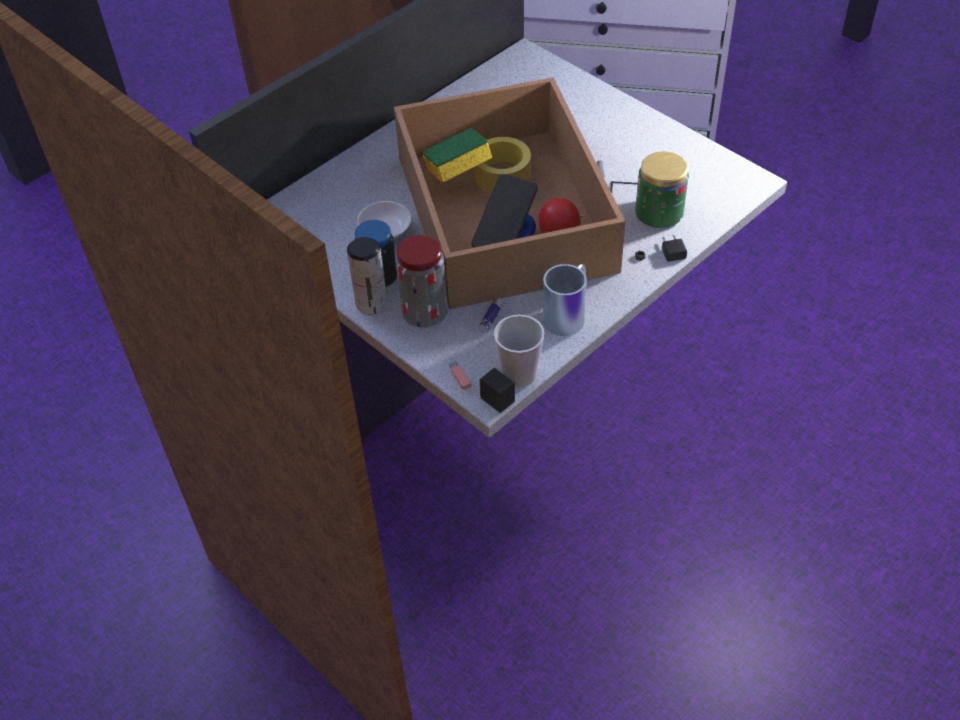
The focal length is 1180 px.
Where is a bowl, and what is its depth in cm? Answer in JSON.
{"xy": [387, 214], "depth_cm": 209.9}
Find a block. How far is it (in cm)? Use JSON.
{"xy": [497, 390], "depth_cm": 177.6}
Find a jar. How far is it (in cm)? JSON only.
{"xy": [661, 189], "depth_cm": 199.0}
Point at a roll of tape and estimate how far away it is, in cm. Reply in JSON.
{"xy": [504, 154], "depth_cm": 217.3}
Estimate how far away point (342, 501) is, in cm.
166.7
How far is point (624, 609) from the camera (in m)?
2.546
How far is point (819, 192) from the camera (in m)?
3.381
